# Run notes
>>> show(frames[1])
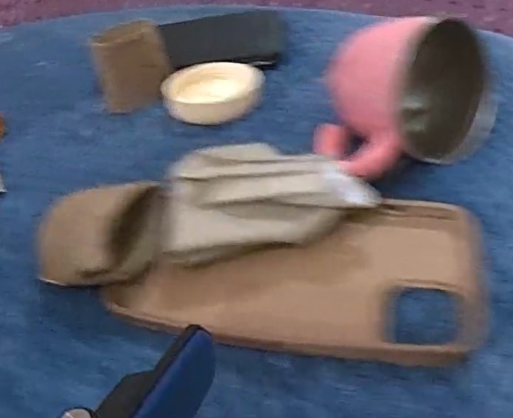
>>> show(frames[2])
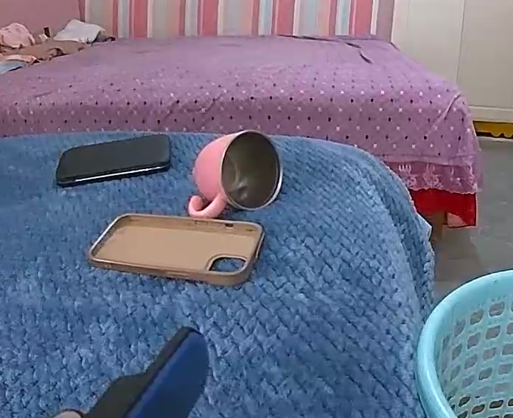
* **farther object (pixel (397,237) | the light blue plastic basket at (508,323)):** Pixel (397,237)
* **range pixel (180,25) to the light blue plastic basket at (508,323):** 307.4 cm
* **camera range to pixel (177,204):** 47.5 cm
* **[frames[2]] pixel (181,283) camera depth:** 35.2 cm
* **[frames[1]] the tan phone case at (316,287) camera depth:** 17.6 cm
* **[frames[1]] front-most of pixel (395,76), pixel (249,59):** Pixel (395,76)
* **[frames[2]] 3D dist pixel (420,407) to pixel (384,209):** 28.5 cm
